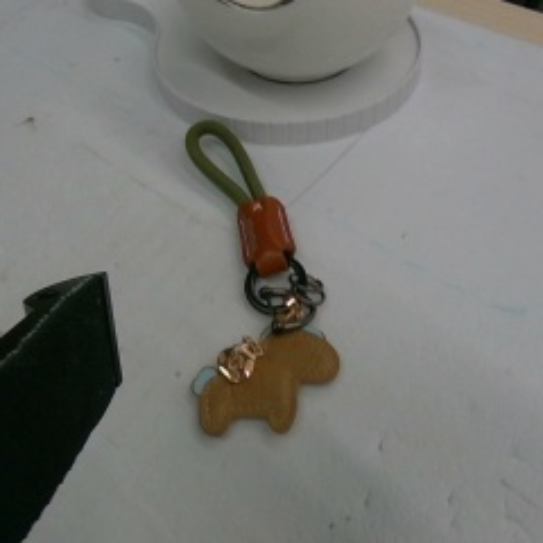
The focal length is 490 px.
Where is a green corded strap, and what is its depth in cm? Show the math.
Location: (204, 130)
Edge pixels: (209, 177), (243, 147)
Size in the image = sqrt((243 - 209)^2 + (177 - 147)^2) = 45 px
Real size: about 2.3 cm
Distance from the camera = focal length * real size / size in the image = 490 * 2.3 / 45 = 25.0 cm
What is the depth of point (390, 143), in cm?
26.8
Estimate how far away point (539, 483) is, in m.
0.168
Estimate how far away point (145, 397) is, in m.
0.188
